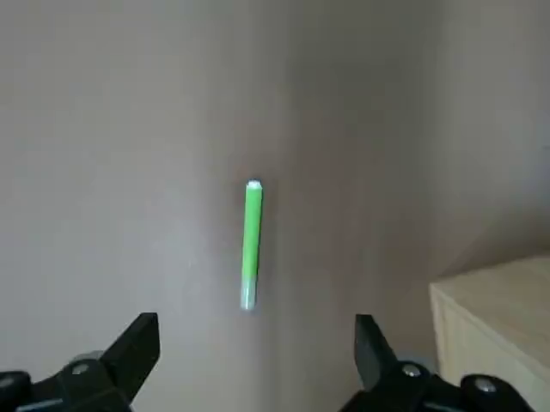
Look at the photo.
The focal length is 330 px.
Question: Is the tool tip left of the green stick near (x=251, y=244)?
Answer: No.

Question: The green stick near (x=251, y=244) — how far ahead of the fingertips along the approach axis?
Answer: 18.3 centimetres.

